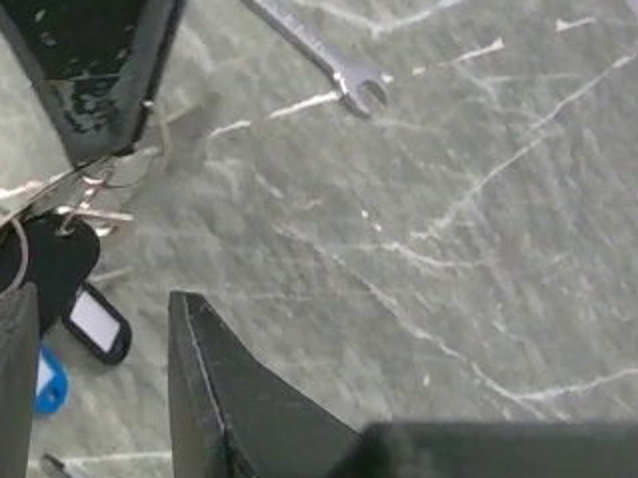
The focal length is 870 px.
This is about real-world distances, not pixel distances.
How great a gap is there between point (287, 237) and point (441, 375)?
11.1cm

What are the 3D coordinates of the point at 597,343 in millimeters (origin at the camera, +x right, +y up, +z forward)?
(160, -61, 561)

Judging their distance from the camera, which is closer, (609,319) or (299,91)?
(299,91)

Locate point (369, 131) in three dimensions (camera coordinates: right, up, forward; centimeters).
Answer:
(2.6, 6.3, 51.6)

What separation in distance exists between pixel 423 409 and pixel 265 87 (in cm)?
19.0

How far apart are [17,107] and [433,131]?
25.9 cm

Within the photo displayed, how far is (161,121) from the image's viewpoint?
17.15 inches

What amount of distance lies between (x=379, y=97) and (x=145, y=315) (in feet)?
0.695

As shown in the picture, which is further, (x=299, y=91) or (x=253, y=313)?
(x=299, y=91)

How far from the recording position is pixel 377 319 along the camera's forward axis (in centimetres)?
47.2

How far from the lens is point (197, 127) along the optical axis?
448 millimetres

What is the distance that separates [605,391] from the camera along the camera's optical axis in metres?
0.552

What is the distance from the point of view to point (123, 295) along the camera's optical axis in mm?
392

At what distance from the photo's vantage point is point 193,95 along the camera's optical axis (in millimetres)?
452

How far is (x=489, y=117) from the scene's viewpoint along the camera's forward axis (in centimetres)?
57.9

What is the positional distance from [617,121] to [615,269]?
0.387 ft

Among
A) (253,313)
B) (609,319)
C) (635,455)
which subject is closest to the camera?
(635,455)

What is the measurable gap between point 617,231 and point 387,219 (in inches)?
7.37

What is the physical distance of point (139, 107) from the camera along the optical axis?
167mm

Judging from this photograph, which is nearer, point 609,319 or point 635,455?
point 635,455

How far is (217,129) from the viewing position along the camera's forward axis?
1.489 ft

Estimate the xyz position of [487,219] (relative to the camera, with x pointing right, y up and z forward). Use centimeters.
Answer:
(9.6, 1.3, 54.5)

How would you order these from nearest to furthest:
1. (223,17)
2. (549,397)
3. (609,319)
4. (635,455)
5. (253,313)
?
(635,455) < (253,313) < (223,17) < (549,397) < (609,319)
